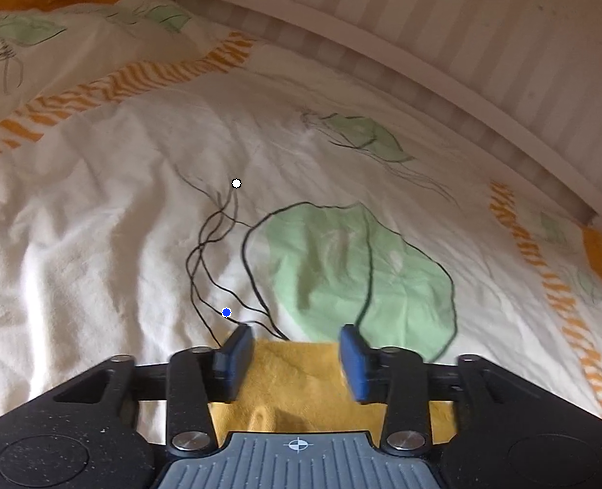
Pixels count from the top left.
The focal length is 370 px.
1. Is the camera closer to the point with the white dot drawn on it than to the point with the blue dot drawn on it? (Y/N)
N.
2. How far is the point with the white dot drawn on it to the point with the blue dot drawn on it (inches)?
7.6
